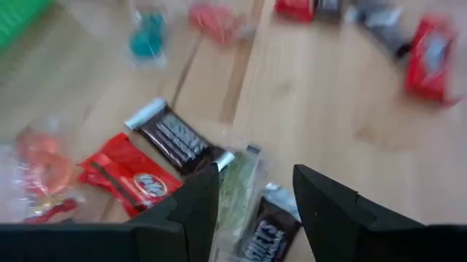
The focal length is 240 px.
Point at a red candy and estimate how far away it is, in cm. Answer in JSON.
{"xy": [120, 170], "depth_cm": 13.2}
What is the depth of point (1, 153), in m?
0.145
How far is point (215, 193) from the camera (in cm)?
9.3
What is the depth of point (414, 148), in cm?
17.1
